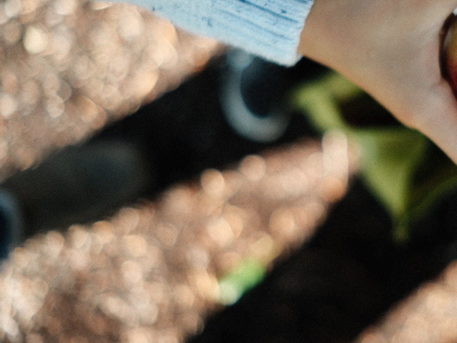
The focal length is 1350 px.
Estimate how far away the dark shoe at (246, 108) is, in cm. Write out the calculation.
Opposite edges: (254, 55), (254, 141)
Real size across the view ≈ 5.2 cm
Size in pixels = 141 - 55 = 86 px
Distance = focal length · real size / size in pixels = 1350 · 5.2 / 86 = 81.6 cm
